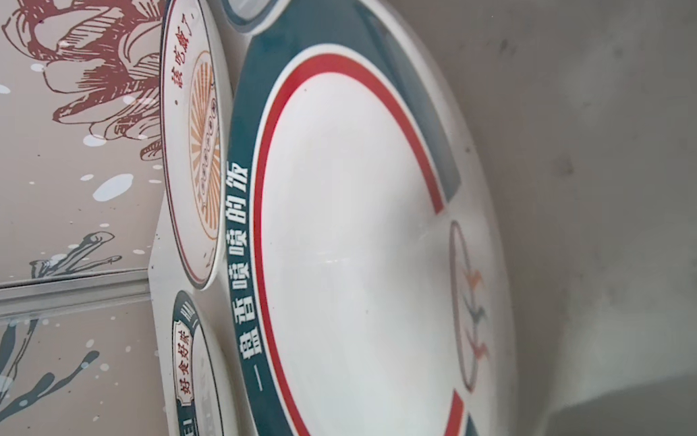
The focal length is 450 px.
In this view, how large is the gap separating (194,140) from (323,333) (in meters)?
0.211

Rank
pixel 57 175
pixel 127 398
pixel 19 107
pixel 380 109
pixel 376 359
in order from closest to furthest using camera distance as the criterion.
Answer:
pixel 380 109 < pixel 376 359 < pixel 19 107 < pixel 57 175 < pixel 127 398

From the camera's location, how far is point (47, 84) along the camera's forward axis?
0.377m

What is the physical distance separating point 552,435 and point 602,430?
1.3 centimetres

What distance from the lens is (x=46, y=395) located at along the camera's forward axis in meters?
0.682

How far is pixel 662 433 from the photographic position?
0.230 ft

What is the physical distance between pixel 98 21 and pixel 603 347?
0.364 metres

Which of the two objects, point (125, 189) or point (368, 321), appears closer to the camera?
point (368, 321)

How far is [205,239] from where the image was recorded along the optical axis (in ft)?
1.078

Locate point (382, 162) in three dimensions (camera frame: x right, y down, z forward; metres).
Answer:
(0.010, -0.015, 0.127)

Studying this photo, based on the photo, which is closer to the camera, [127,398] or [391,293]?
[391,293]

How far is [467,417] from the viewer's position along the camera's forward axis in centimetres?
9.9

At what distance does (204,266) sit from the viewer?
12.28 inches

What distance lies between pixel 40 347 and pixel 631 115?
0.807 metres

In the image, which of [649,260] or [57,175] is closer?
[649,260]

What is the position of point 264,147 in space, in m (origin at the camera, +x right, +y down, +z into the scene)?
(-0.034, -0.028, 0.200)

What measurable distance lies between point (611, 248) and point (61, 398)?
0.786 meters

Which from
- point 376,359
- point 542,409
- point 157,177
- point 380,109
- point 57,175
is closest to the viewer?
point 542,409

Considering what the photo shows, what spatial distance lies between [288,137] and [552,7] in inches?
4.72

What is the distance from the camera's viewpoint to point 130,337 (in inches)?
29.29

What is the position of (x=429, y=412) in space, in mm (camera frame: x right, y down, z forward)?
(22, 48, 119)

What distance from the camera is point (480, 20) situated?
97 millimetres

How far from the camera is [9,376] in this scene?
2.218 ft
